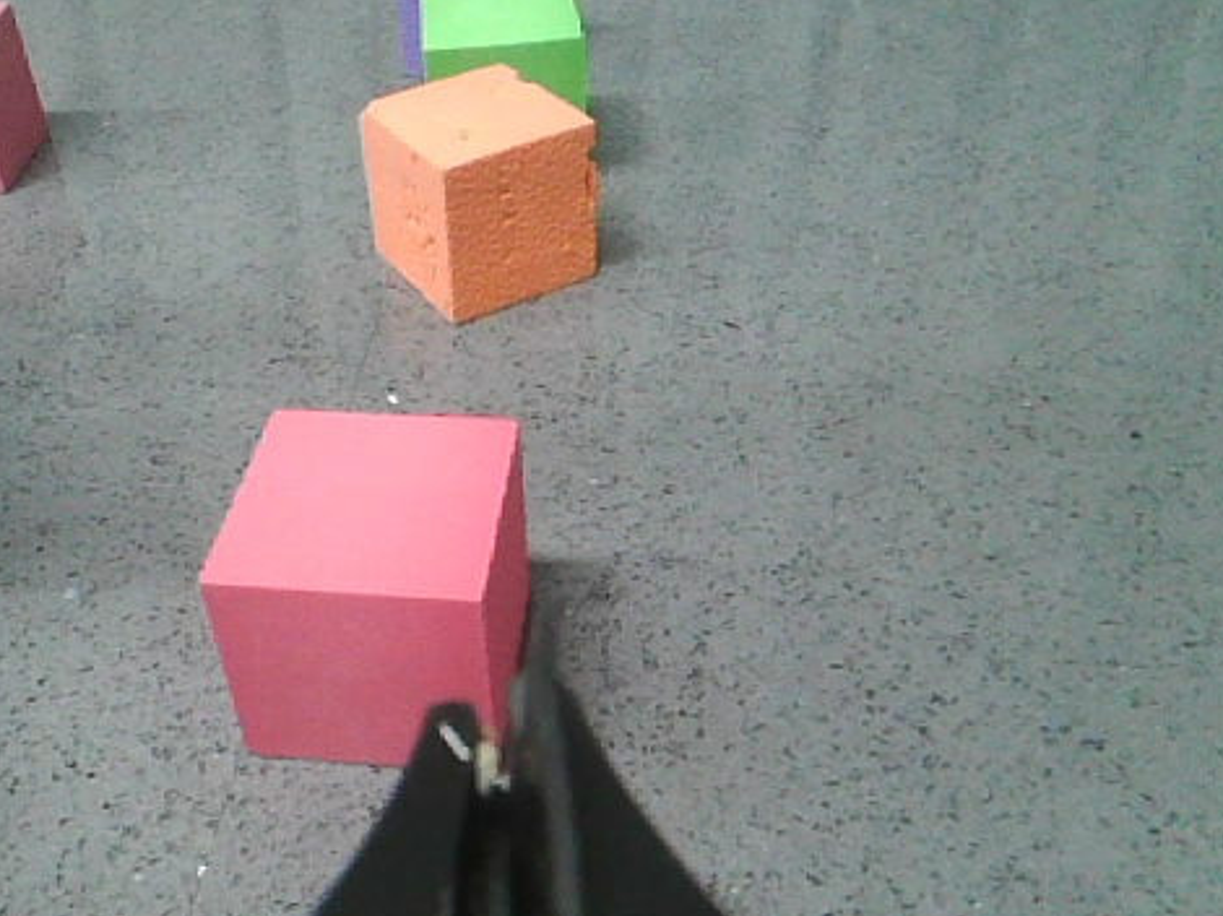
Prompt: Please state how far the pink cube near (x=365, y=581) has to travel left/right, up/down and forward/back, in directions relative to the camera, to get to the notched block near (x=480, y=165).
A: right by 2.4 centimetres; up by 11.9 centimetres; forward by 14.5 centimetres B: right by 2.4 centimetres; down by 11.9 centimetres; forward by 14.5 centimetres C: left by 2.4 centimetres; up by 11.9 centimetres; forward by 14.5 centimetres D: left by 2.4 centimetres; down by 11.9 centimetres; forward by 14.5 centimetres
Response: A: right by 2.4 centimetres; up by 11.9 centimetres; forward by 14.5 centimetres

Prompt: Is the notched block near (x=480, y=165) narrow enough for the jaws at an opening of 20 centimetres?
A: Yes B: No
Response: A: Yes

